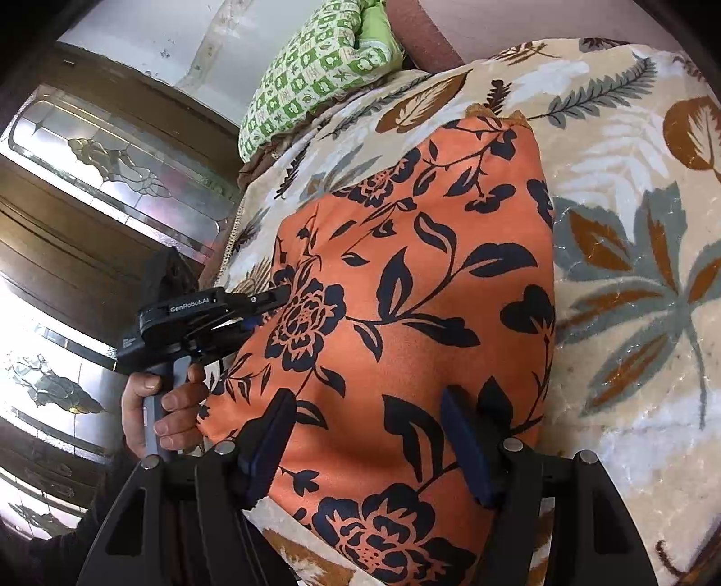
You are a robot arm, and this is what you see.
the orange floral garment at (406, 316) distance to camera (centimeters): 13
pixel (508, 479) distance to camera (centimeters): 6
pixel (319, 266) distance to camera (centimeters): 19
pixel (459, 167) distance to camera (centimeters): 14
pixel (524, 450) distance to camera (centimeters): 7
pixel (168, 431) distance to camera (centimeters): 18
